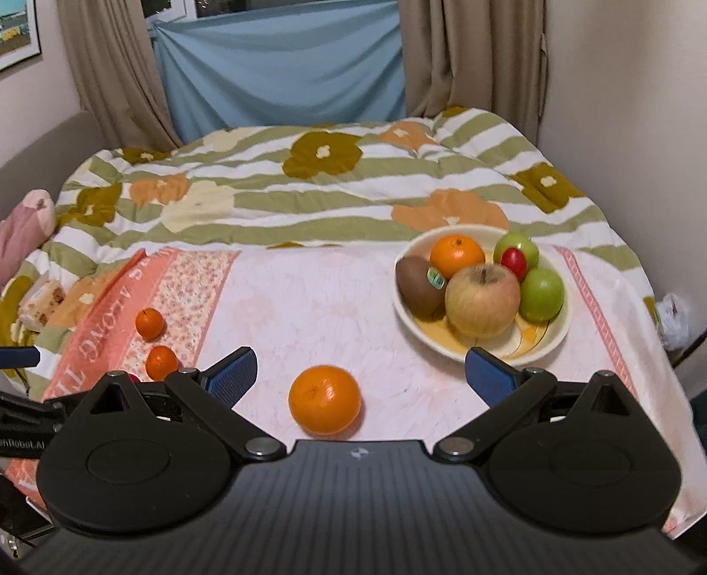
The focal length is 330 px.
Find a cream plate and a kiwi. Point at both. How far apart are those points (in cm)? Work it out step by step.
Cream plate: pixel (526, 342), depth ≈ 29.6 cm
Kiwi: pixel (420, 282), depth ≈ 31.4 cm
Difference in the image plane ≈ 12.5 cm
Depth difference = 31.4 - 29.6 = 1.8 cm
Total distance = sqrt(difference in the image plane^2 + depth difference^2) = sqrt(12.5^2 + 1.8^2) = 12.6 cm
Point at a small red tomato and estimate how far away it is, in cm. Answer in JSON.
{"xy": [514, 260], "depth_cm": 30.7}
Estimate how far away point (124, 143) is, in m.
1.250
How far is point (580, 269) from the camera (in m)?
0.367
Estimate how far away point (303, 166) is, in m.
0.963
